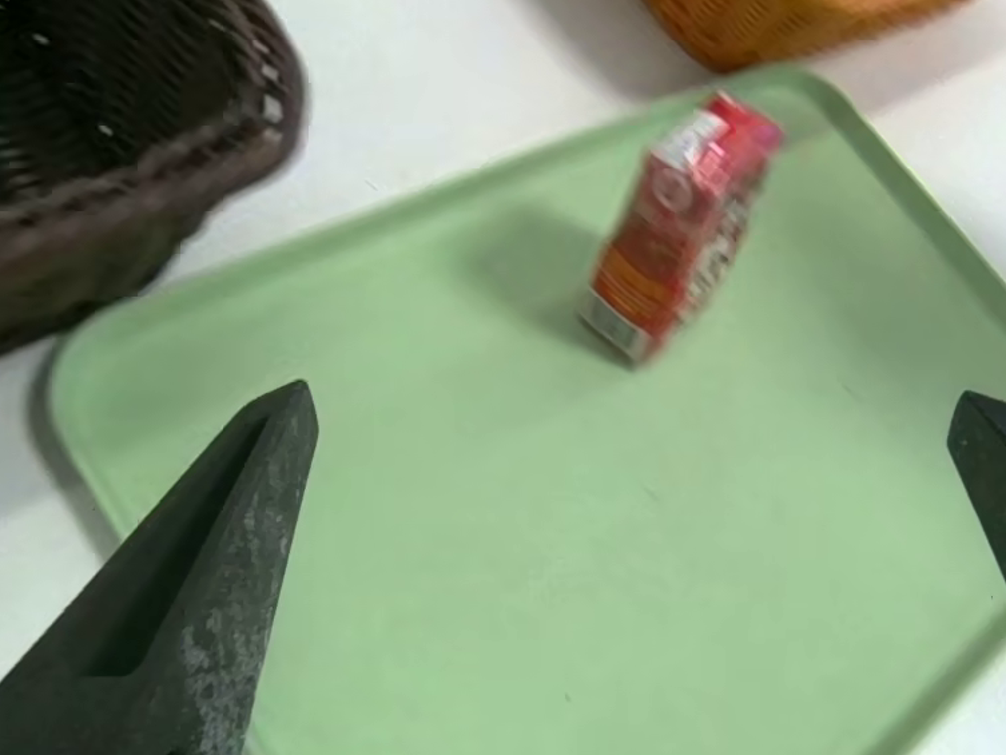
The red carton — real length, in cm? A rough figure will do. Answer: I'd guess 10 centimeters.
What's the range from the camera to the red carton, in cm? A rough figure will do. Answer: About 28 centimeters from the camera.
